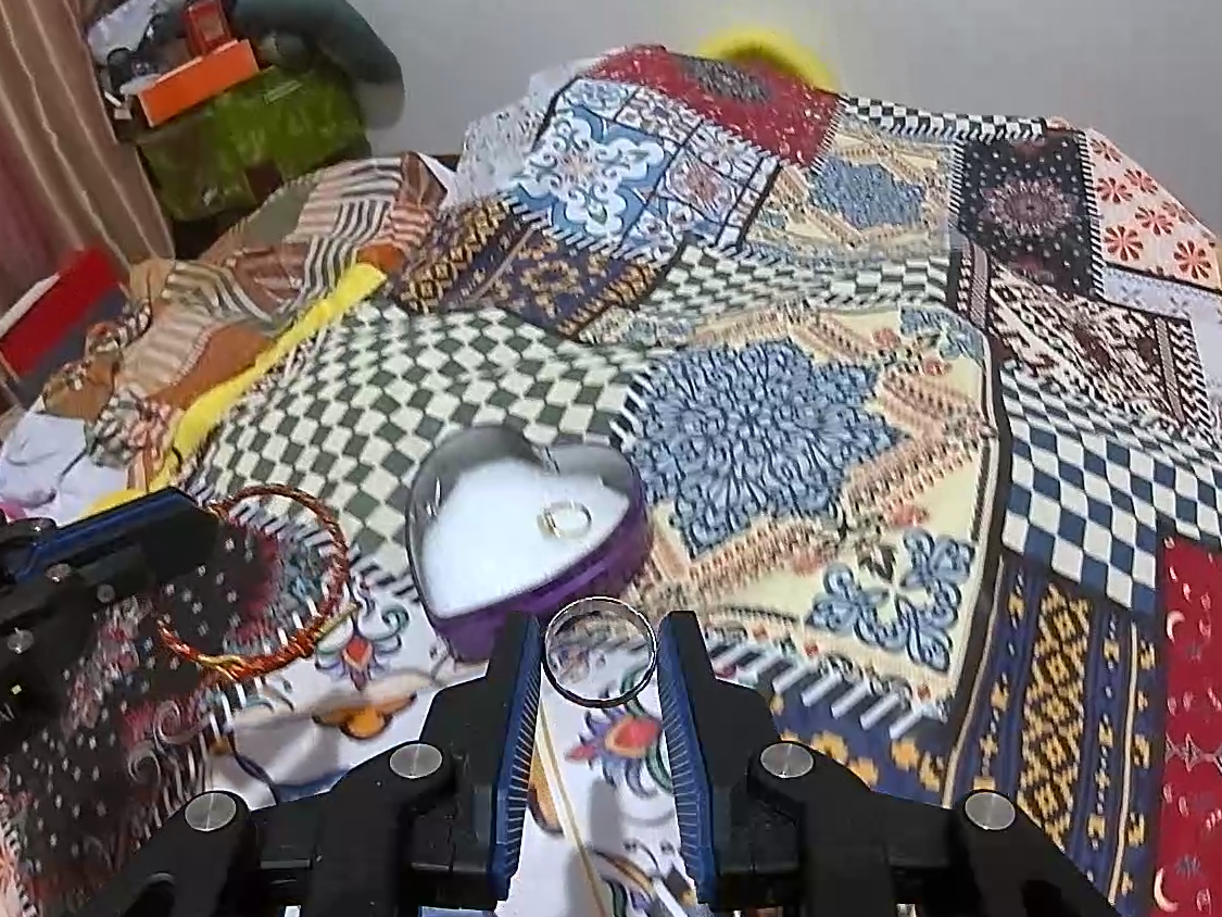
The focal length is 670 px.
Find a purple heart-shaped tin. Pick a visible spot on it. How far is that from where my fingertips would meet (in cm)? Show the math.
Where the fingertips would meet: pixel (593, 652), depth ≈ 12.9 cm
Purple heart-shaped tin: pixel (609, 549), depth ≈ 25.0 cm
Ahead = object depth - fingertip depth = 25.0 - 12.9 = 12.1 cm
Right of the fingertips ≈ 0.7 cm
Down from the fingertips ≈ -0.6 cm
Distance = √(ahead² + right² + down²) = √(12.1² + 0.7² + (-0.6)²) = 12.1 cm
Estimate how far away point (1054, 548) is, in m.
0.21
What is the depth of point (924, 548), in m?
0.21
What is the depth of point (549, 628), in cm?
25.4
